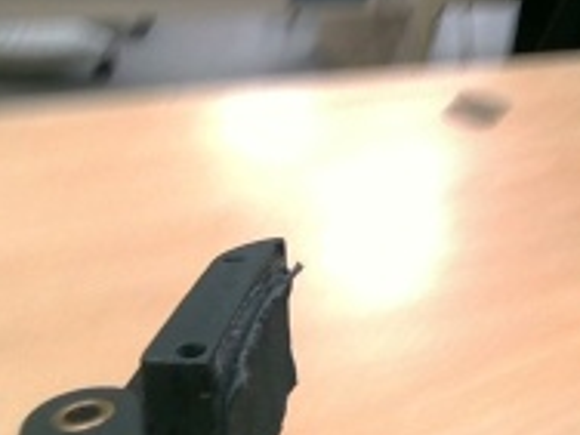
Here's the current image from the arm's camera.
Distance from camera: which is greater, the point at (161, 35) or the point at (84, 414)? point at (161, 35)
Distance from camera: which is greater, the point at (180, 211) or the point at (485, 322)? point at (180, 211)
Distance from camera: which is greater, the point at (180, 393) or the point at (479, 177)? point at (479, 177)
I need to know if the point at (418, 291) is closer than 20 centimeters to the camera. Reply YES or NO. NO
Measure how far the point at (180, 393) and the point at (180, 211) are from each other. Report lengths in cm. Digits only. 34.2
